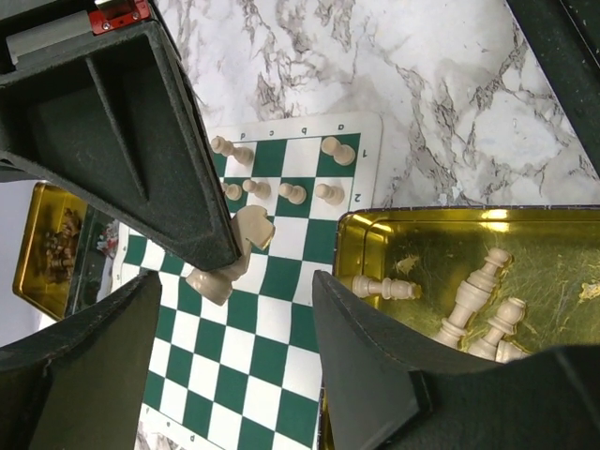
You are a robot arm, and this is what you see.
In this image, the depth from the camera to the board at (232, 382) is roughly 38.0 centimetres.
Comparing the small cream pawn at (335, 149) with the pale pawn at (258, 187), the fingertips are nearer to the small cream pawn.
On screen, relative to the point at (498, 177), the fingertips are lower.
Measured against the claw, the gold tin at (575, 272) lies right.
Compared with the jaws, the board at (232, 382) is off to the left.
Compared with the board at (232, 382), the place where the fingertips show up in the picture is higher.
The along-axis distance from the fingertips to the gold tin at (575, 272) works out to 4.7 centimetres.
